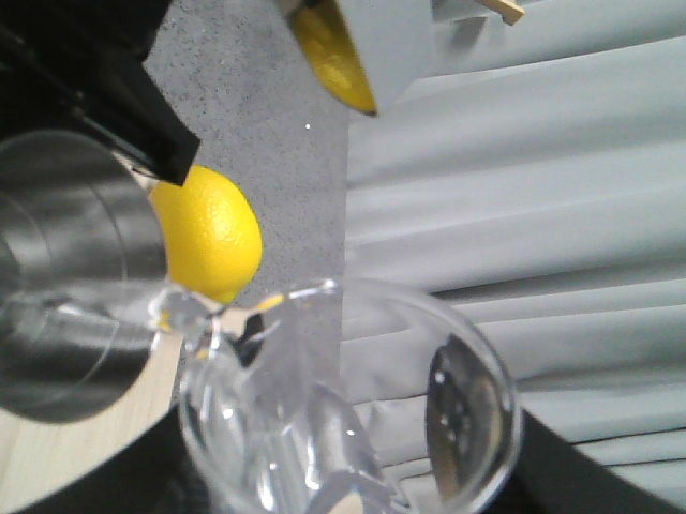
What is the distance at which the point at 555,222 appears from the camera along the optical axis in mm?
627

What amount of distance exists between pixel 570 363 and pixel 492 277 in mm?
129

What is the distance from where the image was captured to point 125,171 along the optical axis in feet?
0.34

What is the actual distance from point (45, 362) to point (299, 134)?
1.847ft

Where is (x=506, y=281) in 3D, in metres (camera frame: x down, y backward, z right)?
(0.044, -0.644, 0.195)

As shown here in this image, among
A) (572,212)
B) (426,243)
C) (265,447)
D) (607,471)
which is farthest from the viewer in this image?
(426,243)

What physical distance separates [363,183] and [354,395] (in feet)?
2.27

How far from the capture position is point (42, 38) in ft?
0.40

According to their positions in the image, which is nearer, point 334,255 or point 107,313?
point 107,313

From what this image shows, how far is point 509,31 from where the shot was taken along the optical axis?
2.569 ft

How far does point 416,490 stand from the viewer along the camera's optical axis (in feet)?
0.30

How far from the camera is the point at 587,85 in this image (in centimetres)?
68.8

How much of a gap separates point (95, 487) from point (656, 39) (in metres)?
0.83

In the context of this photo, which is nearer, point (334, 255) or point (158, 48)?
point (158, 48)

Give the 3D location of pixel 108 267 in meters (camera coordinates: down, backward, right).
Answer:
(0.004, -0.105, -0.047)

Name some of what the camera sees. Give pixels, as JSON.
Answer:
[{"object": "beaker", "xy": [343, 428]}]

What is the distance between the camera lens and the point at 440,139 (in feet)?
2.47

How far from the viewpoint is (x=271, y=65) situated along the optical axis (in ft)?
1.92
